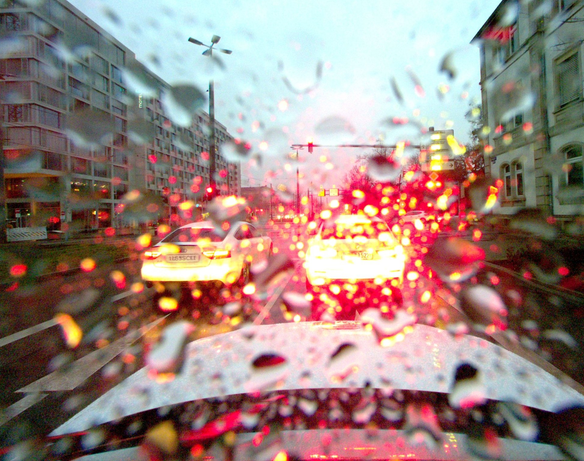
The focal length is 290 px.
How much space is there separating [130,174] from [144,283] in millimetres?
64910

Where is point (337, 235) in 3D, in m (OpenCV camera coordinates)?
(0.80, 0.07, 4.96)

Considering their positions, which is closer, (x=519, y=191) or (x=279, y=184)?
(x=519, y=191)

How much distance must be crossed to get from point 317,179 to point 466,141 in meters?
54.9

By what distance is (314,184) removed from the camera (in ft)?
225

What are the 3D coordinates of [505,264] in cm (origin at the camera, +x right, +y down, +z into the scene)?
(570, 91, 720)

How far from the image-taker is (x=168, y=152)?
71.4 metres

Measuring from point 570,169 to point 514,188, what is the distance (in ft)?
10.8

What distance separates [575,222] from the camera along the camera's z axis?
416 inches

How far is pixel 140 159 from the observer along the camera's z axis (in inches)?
2478

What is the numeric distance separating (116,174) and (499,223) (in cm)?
6299

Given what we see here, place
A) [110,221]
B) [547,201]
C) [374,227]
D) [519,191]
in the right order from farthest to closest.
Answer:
[110,221] > [519,191] > [547,201] > [374,227]

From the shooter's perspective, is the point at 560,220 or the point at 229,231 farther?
the point at 560,220

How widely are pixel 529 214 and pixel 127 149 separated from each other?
6682 centimetres

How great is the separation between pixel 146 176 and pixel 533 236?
66094 mm

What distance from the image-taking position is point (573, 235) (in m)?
10.5

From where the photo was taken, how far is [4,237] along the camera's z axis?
962 inches

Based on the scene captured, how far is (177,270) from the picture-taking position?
550cm

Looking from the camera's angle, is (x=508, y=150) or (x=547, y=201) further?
(x=508, y=150)

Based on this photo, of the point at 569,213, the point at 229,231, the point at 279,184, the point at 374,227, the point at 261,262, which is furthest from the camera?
the point at 279,184

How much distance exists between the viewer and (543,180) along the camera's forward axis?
38.2 feet

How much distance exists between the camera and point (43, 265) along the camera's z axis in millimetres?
10485

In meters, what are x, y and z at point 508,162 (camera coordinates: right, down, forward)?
(11.78, -3.63, 14.27)
